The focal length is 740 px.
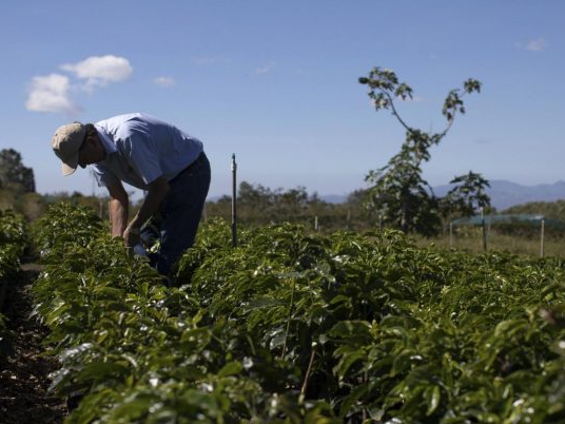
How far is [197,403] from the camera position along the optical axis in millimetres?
1747

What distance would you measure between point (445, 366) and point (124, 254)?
9.00ft

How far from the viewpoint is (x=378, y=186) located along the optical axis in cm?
1256

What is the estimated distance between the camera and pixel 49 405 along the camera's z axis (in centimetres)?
403

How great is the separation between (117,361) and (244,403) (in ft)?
1.83

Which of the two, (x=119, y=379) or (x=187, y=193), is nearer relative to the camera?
(x=119, y=379)

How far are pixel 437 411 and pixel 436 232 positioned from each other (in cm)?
1033

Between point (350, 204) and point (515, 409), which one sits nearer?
point (515, 409)

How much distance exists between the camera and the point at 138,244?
5.36 meters

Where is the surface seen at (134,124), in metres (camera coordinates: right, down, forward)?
(-1.00, -0.59, 5.00)

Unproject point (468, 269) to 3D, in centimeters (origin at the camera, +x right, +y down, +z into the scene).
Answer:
(133, 41, 521)

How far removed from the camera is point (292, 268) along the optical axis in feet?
10.9

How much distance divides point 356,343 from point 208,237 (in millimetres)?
4470

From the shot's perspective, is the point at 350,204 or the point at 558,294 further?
the point at 350,204

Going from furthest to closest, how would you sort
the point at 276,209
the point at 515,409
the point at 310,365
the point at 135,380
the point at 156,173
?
the point at 276,209
the point at 156,173
the point at 310,365
the point at 135,380
the point at 515,409

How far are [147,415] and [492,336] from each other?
40.0 inches

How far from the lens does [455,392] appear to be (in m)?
2.18

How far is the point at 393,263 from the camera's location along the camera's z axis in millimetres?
3942

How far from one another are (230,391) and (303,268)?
1.20 m

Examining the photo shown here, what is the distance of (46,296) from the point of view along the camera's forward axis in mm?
4030

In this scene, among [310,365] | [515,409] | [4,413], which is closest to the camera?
[515,409]

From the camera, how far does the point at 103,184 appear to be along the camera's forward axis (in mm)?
5417

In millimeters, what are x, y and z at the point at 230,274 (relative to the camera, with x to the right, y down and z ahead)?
(-291, 351, 4138)
